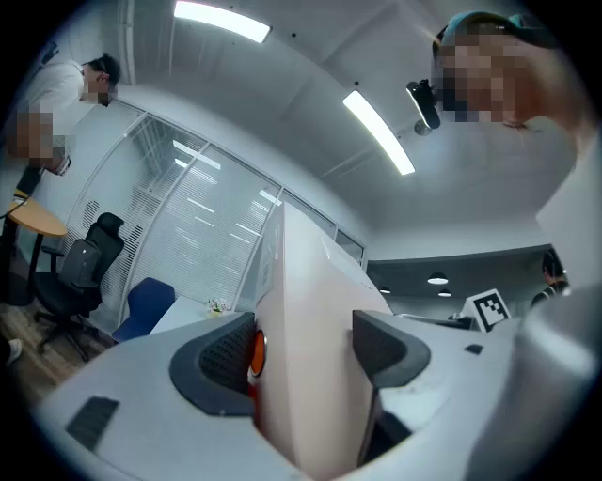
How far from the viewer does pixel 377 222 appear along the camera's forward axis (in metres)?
2.81

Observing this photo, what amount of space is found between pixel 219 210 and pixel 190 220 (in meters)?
0.31

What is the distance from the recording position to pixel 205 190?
127.7cm

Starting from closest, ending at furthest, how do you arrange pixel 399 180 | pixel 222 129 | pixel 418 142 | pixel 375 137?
pixel 375 137 < pixel 222 129 < pixel 418 142 < pixel 399 180

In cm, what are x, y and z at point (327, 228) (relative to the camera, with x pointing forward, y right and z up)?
(217.9, 41.3, 19.2)

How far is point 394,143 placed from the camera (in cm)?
116.0

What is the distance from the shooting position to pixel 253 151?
1591 mm

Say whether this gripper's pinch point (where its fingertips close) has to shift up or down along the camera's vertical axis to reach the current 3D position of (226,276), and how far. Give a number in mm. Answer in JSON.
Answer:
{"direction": "down", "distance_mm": 314}

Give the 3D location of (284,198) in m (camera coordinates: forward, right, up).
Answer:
(1.805, -0.221, 0.558)

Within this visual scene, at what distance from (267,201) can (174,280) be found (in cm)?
132.0

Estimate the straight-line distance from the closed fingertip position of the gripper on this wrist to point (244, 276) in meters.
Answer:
1.47

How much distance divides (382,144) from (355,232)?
1.58 metres

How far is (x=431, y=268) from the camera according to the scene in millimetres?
3264

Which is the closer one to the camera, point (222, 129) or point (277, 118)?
point (222, 129)

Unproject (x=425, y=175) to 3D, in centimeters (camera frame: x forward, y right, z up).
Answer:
(196.0, 228.4, 121.4)

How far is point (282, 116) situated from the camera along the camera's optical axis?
188.3cm

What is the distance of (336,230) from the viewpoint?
7.447 feet

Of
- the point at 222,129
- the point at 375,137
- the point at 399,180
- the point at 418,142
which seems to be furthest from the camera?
the point at 399,180

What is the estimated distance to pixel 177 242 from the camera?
1.09m

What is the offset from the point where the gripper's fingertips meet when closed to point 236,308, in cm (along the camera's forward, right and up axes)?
(121.7, -68.9, -66.0)

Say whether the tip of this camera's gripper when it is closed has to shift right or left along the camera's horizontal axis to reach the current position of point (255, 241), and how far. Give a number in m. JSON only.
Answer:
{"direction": "left", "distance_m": 0.525}

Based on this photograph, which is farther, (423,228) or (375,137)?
(423,228)

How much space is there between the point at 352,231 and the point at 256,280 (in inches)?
72.48

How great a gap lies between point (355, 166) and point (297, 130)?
1.15 m

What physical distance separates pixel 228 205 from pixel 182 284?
0.93 meters

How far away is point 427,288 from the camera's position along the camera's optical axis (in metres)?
3.95

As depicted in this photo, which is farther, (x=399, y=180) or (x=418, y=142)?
(x=399, y=180)
